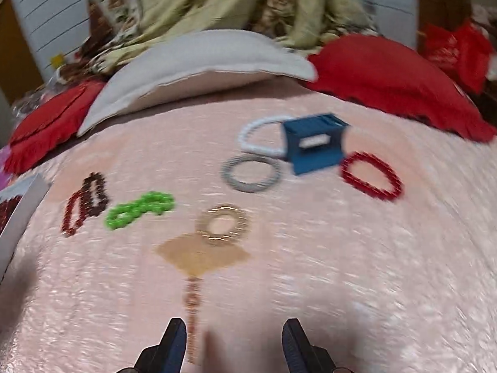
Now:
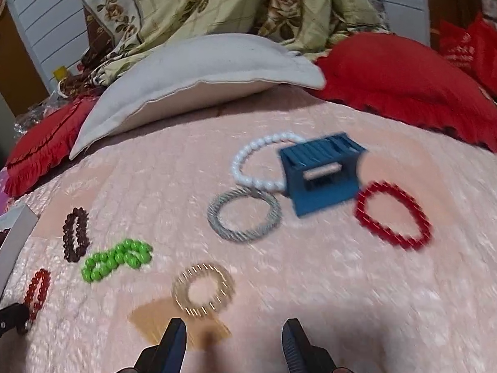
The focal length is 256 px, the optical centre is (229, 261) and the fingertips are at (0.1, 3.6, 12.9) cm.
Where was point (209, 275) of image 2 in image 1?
[228, 213]
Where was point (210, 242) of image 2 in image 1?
[225, 192]
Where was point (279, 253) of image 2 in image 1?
[283, 199]
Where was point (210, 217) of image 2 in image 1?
[224, 175]
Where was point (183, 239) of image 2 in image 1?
[201, 191]
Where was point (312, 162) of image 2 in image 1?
[307, 131]
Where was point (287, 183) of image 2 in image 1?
[287, 149]
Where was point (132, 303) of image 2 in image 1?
[158, 240]
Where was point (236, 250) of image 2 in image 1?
[247, 197]
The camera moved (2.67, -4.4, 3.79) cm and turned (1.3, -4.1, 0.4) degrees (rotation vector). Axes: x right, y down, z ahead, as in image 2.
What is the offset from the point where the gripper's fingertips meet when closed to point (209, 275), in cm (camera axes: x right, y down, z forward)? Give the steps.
In image 1: (228, 213)
Lens distortion: small
Without the rotation = (228, 213) rotated by (-1.3, 4.1, -0.4) degrees = (246, 219)
Disparity in y = 219 − 275 = -56 px
Pixels from centre = 219 − 261 = -42 px
Depth = (focal length × move down − pixels from centre × move ahead) ÷ disparity = (256 × (-4.4) − (-42) × 3.79) ÷ (-56) = (-1126.4 − (-159.18)) ÷ (-56) = -967.22 ÷ (-56) = 17.3 cm
Right of the camera = (x − centre x) × depth ÷ focal length = (209 − 229) × 17.3 ÷ 256 = -1.4 cm
Down from the camera = (y − centre y) × depth ÷ focal length = (275 − 261) × 17.3 ÷ 256 = 0.9 cm
From the fingertips = (right, down, depth) − fingertips = (-1.4, 0.9, 17.3) − (0.1, 3.6, 12.9) = (-1.5, -2.7, 4.4) cm
If I closed now, would that point be between the fingertips? no
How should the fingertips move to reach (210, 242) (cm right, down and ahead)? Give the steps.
In image 1: (225, 192)
Lens distortion: small
Without the rotation = (225, 192) rotated by (-1.3, 4.1, -0.4) degrees = (243, 198)
Disparity in y = 198 − 242 = -44 px
Pixels from centre = 198 − 261 = -63 px
Depth = (focal length × move down − pixels from centre × move ahead) ÷ disparity = (256 × (-4.4) − (-63) × 3.79) ÷ (-44) = (-1126.4 − (-238.77)) ÷ (-44) = -887.63 ÷ (-44) = 20.2 cm
Right of the camera = (x − centre x) × depth ÷ focal length = (210 − 229) × 20.2 ÷ 256 = -1.5 cm
Down from the camera = (y − centre y) × depth ÷ focal length = (242 − 261) × 20.2 ÷ 256 = -1.5 cm
From the fingertips = (right, down, depth) − fingertips = (-1.5, -1.5, 20.2) − (0.1, 3.6, 12.9) = (-1.6, -5.1, 7.3) cm
If I closed now, would that point be between the fingertips? no
